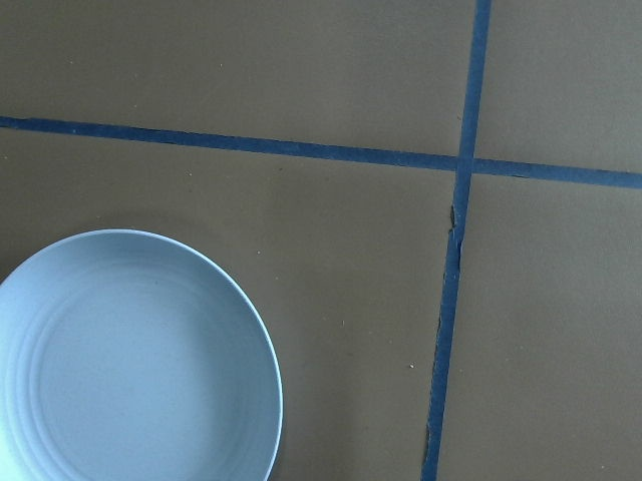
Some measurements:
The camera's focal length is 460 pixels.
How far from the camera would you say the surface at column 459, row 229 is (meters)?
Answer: 0.318 m
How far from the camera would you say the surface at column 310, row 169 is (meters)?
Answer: 0.330 m
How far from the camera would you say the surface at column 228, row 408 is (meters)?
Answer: 0.327 m
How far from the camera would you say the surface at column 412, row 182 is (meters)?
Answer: 0.322 m
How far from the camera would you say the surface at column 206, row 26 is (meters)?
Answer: 0.341 m
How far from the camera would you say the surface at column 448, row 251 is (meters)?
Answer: 0.319 m
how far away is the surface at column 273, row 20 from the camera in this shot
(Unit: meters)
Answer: 0.335 m
